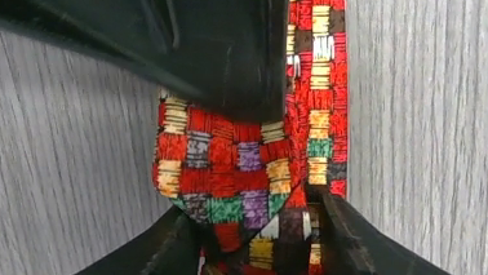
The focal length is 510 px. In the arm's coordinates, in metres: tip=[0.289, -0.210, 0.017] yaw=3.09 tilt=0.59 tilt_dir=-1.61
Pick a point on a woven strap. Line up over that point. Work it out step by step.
Woven strap: pixel (236, 174)
Going straight down, the gripper lands at: (264, 200)
Offset right in the picture ≈ -0.006 m
Offset up in the picture ≈ 0.017 m
Picture right, in the arm's axes = (cos(yaw), sin(yaw)) = (cos(3.09), sin(3.09)) = (-0.999, 0.052)
Picture up, in the arm's axes = (-sin(yaw), cos(yaw)) = (-0.052, -0.999)
Move = offset right × picture right + offset up × picture up = -0.006 × (-0.999, 0.052) + 0.017 × (-0.052, -0.999) = (0.005, -0.017) m
Goal = tip + move = (0.289, -0.210) + (0.005, -0.017) = (0.294, -0.227) m
Distance to move = √(0.005² + (-0.017)²) = 0.018 m
Already lined up (within 0.02 m)? 0.018 < 0.02, so yes
